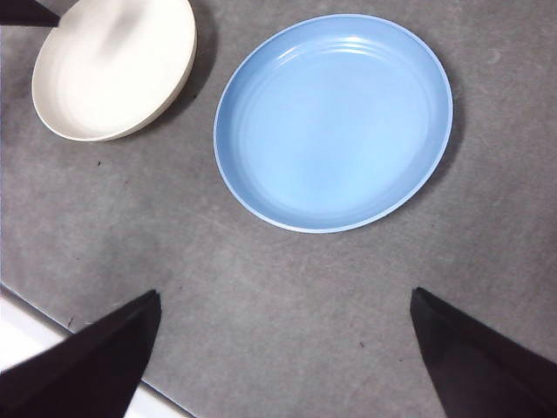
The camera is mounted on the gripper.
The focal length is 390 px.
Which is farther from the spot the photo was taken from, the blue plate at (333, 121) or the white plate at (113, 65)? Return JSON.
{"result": "white plate"}
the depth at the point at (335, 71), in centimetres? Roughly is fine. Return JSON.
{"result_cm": 36}
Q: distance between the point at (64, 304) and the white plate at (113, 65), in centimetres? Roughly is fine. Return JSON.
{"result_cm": 26}
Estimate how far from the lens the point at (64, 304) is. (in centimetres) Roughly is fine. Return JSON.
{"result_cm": 38}
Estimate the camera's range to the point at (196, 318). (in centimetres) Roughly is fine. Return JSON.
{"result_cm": 34}
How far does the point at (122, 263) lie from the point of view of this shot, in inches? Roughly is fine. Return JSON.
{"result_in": 15}
